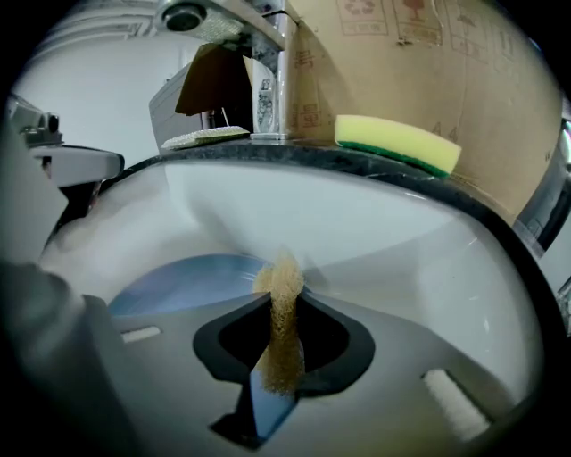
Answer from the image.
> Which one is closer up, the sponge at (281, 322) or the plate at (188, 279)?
the sponge
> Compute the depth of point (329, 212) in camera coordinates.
10 cm
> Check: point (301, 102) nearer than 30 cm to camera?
yes
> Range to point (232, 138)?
16 cm
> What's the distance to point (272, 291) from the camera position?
9 cm
